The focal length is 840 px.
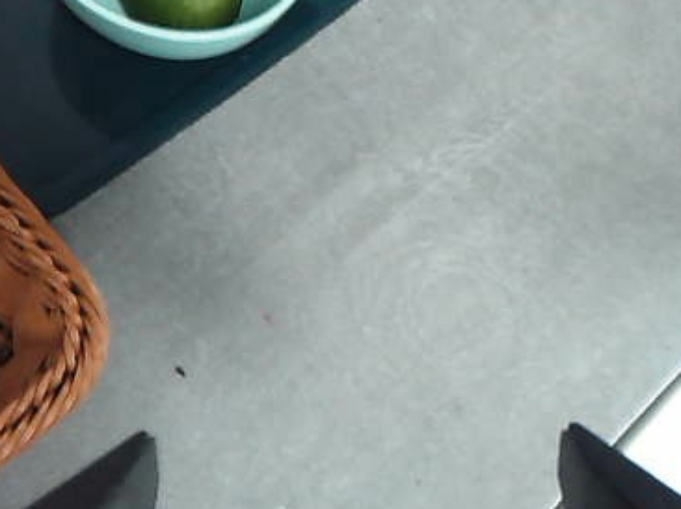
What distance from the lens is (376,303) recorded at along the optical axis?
1.266 ft

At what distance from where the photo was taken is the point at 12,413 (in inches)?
11.24

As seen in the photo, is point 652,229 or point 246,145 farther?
point 652,229

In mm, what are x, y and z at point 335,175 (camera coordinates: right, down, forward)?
(-2, -37, 398)

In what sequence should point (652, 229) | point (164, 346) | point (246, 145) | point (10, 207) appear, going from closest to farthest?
point (10, 207) < point (164, 346) < point (246, 145) < point (652, 229)

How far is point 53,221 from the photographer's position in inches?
14.40

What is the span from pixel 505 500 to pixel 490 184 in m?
0.15

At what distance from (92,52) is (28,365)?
0.497ft

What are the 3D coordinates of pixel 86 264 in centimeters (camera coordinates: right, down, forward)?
(-10.9, 0.4, 36.5)

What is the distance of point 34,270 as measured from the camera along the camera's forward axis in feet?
0.97

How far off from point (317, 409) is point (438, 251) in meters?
0.09

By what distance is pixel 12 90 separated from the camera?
37.6cm

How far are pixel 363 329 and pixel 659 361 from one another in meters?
0.15

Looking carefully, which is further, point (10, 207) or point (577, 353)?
point (577, 353)

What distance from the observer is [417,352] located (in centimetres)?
38.4

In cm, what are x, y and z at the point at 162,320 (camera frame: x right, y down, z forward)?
(-7.6, 2.8, 36.5)

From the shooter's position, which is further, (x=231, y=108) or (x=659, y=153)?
(x=659, y=153)

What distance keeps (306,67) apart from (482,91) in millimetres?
91

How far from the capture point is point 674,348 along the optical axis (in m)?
0.41

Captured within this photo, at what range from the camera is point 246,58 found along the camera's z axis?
0.40 m

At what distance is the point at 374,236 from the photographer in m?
0.39

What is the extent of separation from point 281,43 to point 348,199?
0.274 feet

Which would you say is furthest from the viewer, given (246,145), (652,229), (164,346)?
(652,229)
